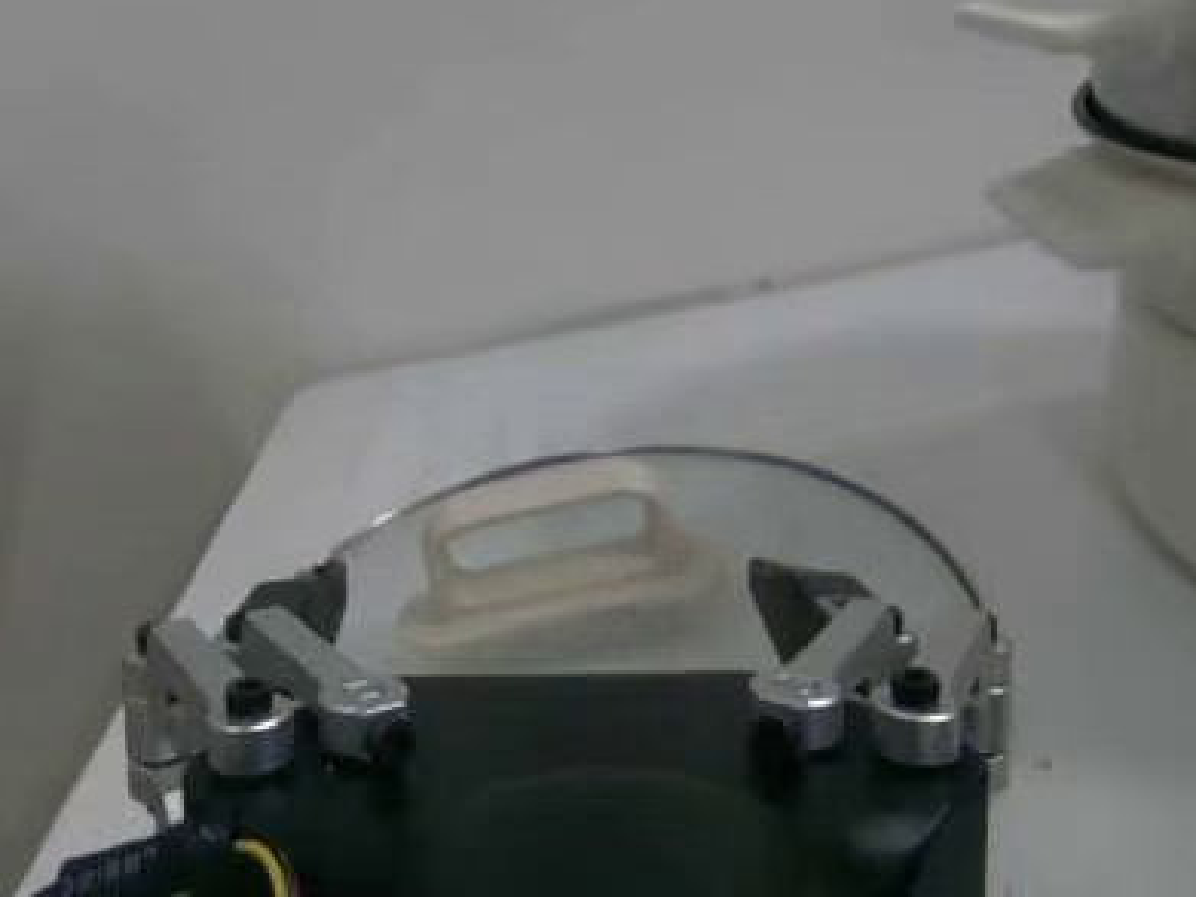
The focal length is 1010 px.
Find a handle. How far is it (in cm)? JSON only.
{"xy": [1133, 13], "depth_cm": 25.2}
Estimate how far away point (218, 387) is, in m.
0.70
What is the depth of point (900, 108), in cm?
62.5
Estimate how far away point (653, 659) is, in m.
0.35
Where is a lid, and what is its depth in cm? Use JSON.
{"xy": [588, 561], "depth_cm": 34.3}
